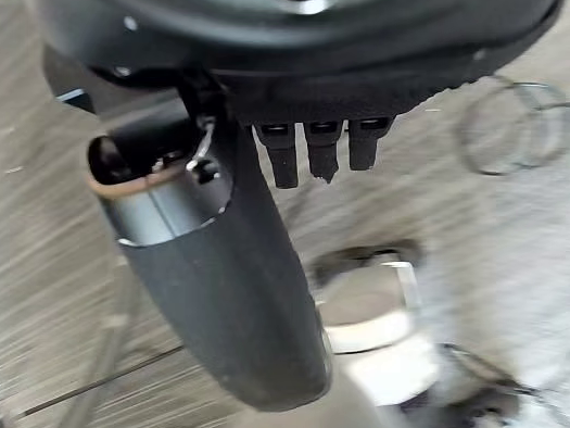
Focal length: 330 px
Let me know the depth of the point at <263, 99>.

Looks like 0.07 m.

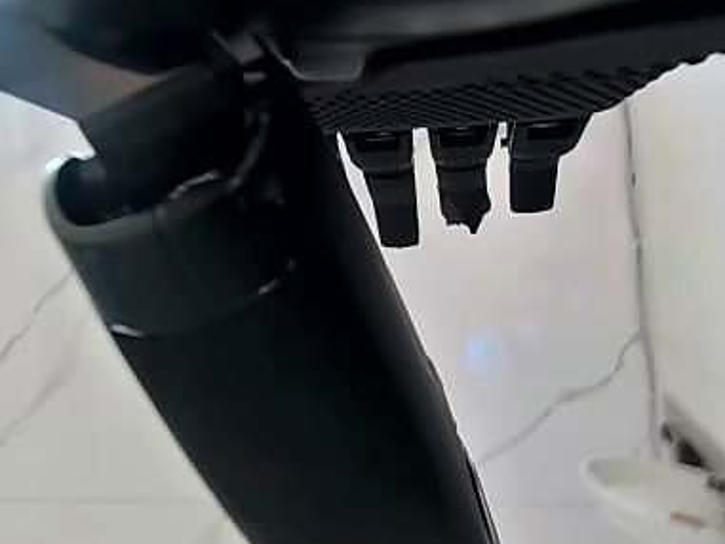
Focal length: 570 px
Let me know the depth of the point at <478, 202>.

Looks like 0.16 m.

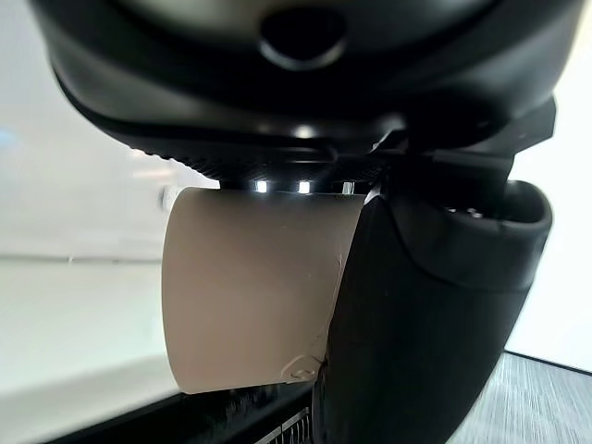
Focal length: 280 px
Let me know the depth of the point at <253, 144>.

Looks like 0.06 m.

